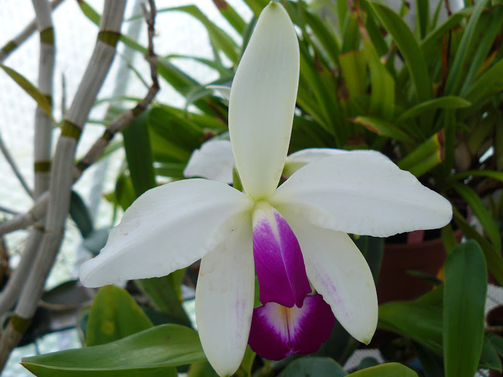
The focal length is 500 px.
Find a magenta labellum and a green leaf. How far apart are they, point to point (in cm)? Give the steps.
Magenta labellum: pixel (278, 259), depth ≈ 16.6 cm
Green leaf: pixel (139, 154), depth ≈ 24.3 cm
Offset across the image ≈ 7.5 cm
Depth offset = 24.3 - 16.6 = 7.7 cm
Straight-line distance = √(offset across the image² + depth offset²) = √(7.5² + 7.7²) = 10.7 cm
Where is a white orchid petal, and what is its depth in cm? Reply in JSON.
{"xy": [361, 197], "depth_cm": 16.5}
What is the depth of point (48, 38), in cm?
24.3
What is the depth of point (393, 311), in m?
0.221
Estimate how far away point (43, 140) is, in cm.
25.6
